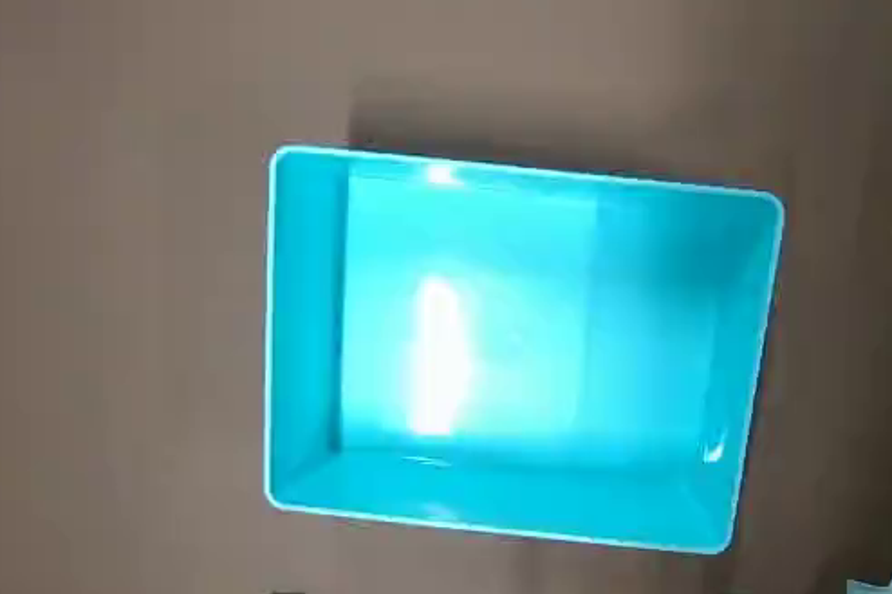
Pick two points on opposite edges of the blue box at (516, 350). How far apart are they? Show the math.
Real size: about 31.9 cm
Endpoints: (265, 322), (758, 377)
Apparent size = sqrt((758 - 265)^2 + (377 - 322)^2) = 496 px
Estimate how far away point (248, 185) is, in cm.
52.3
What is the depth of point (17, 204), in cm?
53.0
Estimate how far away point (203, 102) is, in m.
0.511
